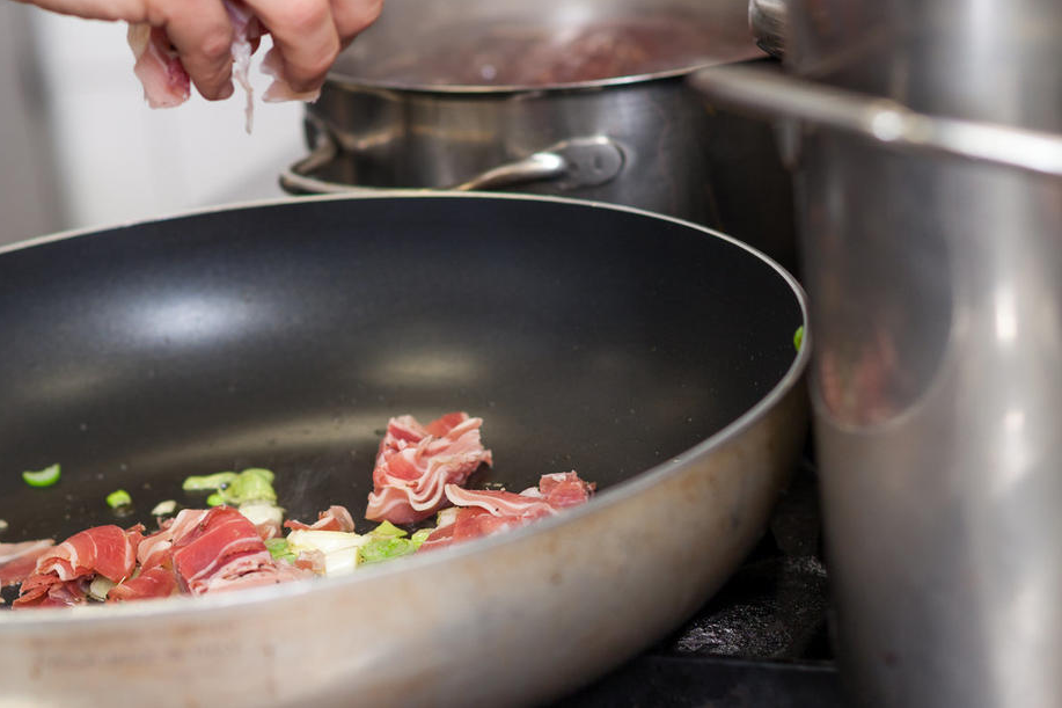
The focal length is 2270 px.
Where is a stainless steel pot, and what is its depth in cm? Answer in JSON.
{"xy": [561, 117], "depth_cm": 108.3}
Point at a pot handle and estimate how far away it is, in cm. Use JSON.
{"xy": [499, 177], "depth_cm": 110.3}
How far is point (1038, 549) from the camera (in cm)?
75.0
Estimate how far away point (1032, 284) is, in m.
0.732
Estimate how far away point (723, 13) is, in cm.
128.0
